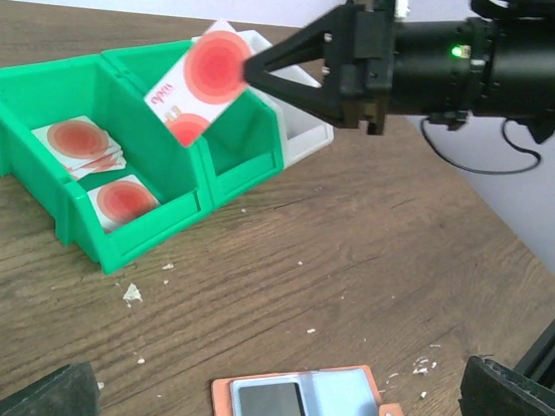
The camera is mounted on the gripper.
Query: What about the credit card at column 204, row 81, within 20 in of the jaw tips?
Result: yes
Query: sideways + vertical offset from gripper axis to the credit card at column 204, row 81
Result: 5 cm to the left, 6 cm up
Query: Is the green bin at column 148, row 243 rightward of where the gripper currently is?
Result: no
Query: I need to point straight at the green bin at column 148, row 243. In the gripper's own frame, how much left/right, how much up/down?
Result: 11 cm to the left, 7 cm down
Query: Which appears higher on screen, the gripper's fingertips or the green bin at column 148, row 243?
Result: the green bin at column 148, row 243
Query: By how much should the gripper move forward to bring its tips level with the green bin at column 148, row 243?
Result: 23 cm
